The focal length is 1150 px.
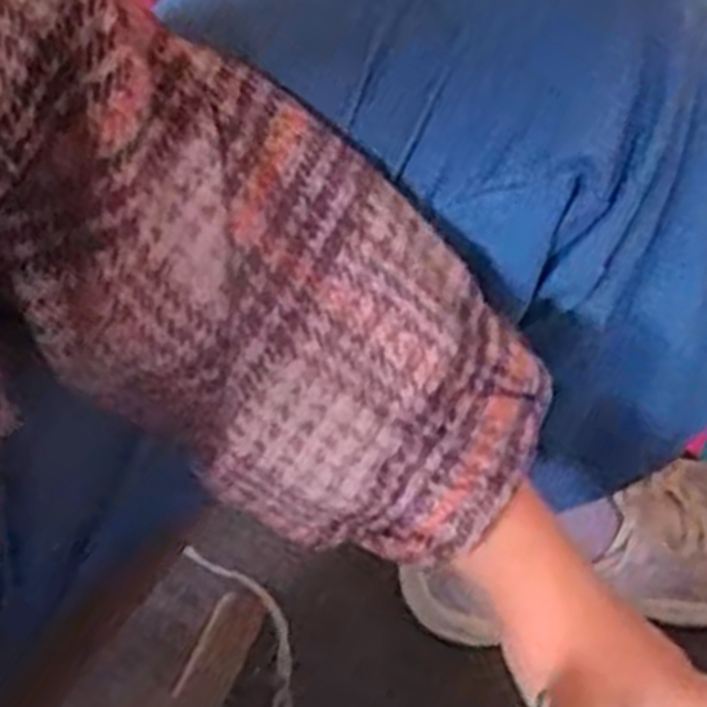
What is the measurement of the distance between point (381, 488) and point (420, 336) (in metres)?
0.051

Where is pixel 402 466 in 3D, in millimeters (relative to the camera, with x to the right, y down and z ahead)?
(16, 36, 368)

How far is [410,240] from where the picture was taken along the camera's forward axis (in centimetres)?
37.0

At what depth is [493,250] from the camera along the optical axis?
1.351 feet

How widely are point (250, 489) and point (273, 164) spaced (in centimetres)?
10.4

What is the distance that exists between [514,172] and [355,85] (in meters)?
0.062

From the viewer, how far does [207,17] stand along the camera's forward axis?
403mm

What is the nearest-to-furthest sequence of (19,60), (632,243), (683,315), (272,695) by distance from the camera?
1. (19,60)
2. (632,243)
3. (683,315)
4. (272,695)

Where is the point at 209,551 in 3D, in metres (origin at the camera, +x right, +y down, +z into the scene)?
(-0.089, 0.124, 0.753)

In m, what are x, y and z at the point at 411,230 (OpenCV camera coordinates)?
(0.019, -0.040, 0.373)

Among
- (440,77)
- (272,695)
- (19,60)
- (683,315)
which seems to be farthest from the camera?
(272,695)

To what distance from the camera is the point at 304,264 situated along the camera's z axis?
0.352 metres

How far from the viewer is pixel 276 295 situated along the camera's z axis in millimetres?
345

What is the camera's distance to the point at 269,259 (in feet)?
1.127

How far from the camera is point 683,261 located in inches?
18.72

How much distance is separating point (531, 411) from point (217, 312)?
0.362 feet

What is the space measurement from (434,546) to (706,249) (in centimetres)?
19.1

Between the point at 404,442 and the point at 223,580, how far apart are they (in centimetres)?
40.8

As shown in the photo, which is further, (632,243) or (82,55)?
(632,243)

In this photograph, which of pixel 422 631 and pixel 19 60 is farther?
pixel 422 631

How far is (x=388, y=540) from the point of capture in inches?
15.48

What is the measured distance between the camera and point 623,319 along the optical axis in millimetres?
481

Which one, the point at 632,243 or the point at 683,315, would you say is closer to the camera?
the point at 632,243
